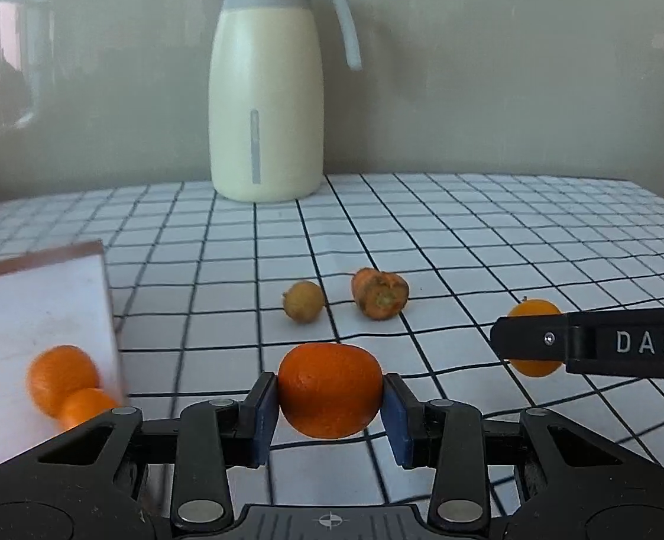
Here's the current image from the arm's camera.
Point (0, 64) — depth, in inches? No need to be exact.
About 18 in from the camera.
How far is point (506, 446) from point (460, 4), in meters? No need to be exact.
Roughly 0.64 m in a straight line.
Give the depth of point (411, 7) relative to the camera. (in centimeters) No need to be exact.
Around 53 cm.
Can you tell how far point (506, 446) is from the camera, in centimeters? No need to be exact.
9 cm.
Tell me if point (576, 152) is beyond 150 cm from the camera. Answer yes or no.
No
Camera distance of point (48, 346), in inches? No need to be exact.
Estimated at 9 in.
